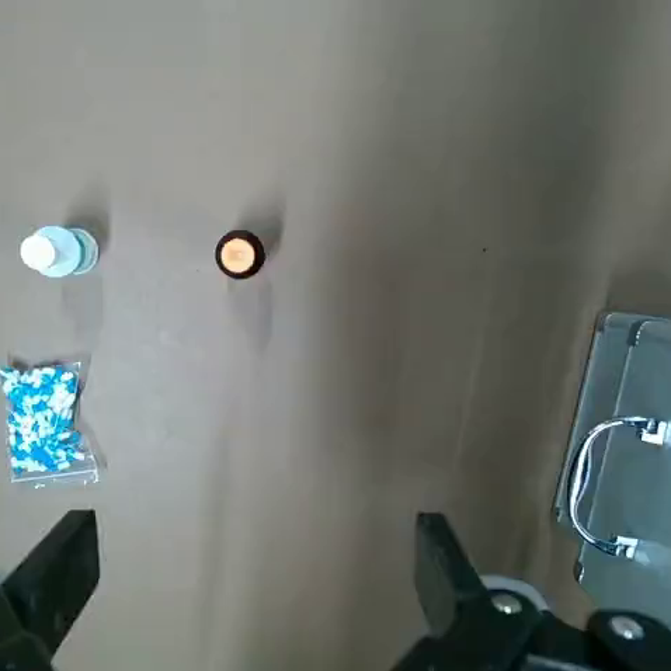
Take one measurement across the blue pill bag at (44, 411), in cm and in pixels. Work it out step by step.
Physical span ≈ 13.0 cm
Edge pixels: (38, 367), (56, 482)
Apparent span = √((56 - 38)² + (482 - 367)²) = 116 px
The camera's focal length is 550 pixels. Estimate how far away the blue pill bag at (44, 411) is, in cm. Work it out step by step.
Distance = focal length × physical span / apparent span = 550 × 13.0 / 116 = 61.6 cm
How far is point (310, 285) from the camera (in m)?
0.569
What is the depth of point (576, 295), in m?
0.581
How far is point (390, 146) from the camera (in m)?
0.547
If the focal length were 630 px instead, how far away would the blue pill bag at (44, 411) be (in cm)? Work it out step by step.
Distance = focal length × physical span / apparent span = 630 × 13.0 / 116 = 70.6 cm
